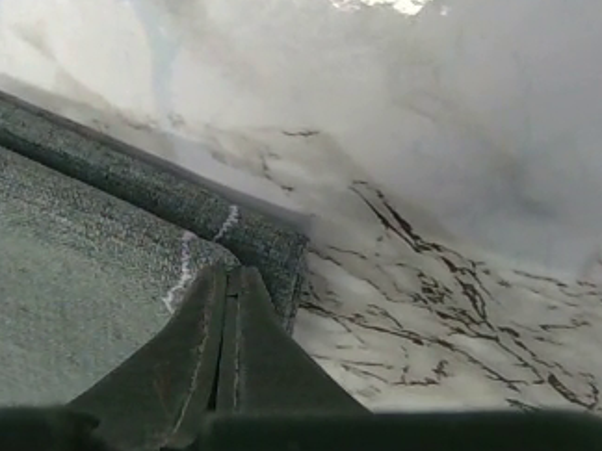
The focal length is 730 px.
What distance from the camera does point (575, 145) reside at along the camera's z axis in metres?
0.129

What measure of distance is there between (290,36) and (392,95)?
0.023m

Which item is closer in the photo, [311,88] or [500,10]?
[500,10]

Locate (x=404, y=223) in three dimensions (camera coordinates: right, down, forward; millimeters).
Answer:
(22, -1, 155)

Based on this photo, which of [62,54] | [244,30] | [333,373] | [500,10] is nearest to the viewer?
[500,10]

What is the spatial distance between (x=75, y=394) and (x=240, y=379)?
0.610ft

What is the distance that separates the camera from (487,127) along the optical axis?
13.4 cm

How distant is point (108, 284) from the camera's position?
19.4 centimetres

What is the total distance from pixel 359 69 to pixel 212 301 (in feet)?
0.171

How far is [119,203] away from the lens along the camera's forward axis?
0.174 m

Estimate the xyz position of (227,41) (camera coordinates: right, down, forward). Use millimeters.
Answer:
(-15, -37, 146)

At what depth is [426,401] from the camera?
18.6 cm

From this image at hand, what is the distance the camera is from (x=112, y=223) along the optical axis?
17.3 cm

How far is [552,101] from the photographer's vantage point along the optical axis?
126 mm

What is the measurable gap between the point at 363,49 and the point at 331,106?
0.048 ft

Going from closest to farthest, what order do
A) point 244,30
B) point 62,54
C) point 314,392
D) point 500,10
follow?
point 314,392, point 500,10, point 244,30, point 62,54

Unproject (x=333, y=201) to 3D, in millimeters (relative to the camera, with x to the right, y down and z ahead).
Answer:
(7, -5, 160)

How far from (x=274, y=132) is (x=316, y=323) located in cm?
5.5

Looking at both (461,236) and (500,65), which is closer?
(500,65)

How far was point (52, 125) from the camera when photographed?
18.0 cm

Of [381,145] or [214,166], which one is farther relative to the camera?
[214,166]

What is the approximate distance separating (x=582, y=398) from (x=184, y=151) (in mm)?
104

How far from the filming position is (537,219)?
0.141 meters
